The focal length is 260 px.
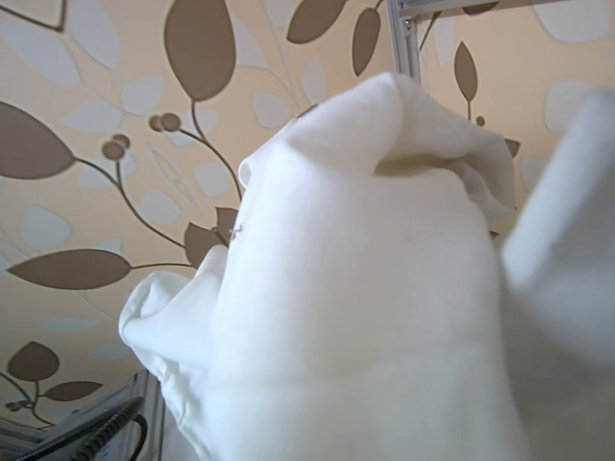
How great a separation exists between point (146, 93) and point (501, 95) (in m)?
0.522

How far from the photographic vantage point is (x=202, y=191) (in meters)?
0.499

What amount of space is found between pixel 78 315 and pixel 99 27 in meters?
0.479

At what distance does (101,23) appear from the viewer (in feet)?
1.178

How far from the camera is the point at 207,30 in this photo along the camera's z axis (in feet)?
1.279

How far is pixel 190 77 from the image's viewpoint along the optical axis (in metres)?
0.411

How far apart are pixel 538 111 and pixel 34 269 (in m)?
0.805

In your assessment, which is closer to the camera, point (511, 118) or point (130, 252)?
point (511, 118)

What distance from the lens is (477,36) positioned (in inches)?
13.32

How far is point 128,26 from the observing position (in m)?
0.367

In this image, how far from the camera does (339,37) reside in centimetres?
44.2

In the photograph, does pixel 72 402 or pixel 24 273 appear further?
pixel 72 402

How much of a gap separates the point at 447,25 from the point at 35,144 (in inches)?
24.61

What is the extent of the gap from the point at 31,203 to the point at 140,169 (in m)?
0.157

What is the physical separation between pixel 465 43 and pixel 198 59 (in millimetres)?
402

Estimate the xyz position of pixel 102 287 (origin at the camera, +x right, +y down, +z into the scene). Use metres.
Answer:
(-0.390, 0.101, 0.529)

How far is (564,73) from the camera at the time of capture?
0.268 metres

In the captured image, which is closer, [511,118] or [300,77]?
[511,118]

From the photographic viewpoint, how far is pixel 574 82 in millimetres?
264

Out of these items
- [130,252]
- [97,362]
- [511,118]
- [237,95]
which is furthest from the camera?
[97,362]

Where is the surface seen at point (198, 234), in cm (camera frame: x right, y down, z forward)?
(-21.6, 0.8, 53.9)

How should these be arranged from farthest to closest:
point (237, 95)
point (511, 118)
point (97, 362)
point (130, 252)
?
1. point (97, 362)
2. point (130, 252)
3. point (237, 95)
4. point (511, 118)

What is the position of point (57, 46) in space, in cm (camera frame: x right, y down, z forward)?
(-32.4, -22.4, 35.8)
